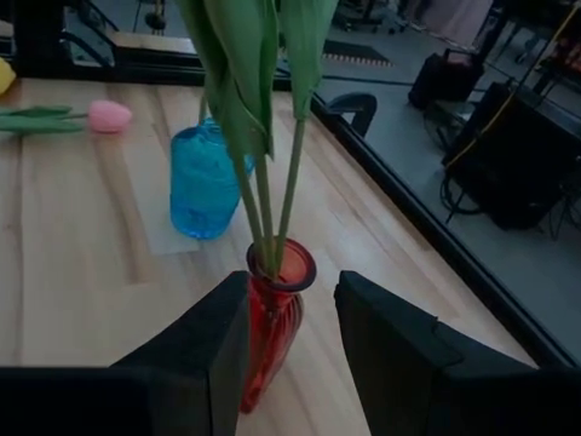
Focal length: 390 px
What's the straight distance from the spot at (528, 313) over to the spot at (99, 58), in inches? Roughly is fine. Return JSON. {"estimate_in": 22}
Could you estimate how far the spot at (372, 136) is from the camera, in inches? Roughly is fine. Return JSON. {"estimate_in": 98}
How far into the scene is the spot at (346, 47), counting from the camera, in inches? Roughly is fine. Return JSON. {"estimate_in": 148}
Estimate, in the real 3D scene, the distance from the spot at (315, 126) to the spot at (372, 136). I need it in inches. Roughly is fine. Return JSON. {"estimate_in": 79}
Is the spot at (528, 313) or the spot at (115, 47) the nearer one? Return JSON. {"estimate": "spot at (528, 313)"}
I'd like the distance from the camera to the spot at (220, 159). I need it in inches. Roughly is fine. Return JSON. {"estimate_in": 12}
Tell me if the spot at (99, 58) is beyond 7.9 inches from the camera. Return JSON. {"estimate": true}
